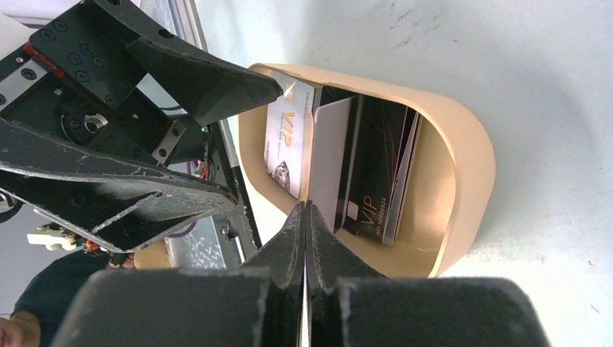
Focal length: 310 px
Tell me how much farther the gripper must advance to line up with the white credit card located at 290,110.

about 97 millimetres

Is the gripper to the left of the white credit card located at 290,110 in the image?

no

